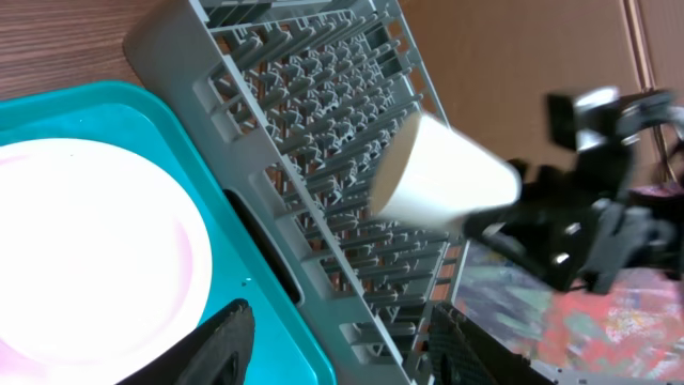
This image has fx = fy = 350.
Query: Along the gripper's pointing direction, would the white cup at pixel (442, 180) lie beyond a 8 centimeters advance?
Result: Yes.
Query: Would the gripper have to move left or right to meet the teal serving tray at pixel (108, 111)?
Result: Left.
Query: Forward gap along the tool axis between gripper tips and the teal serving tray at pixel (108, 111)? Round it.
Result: Approximately 22 centimeters.
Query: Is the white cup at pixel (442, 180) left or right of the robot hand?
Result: Right.
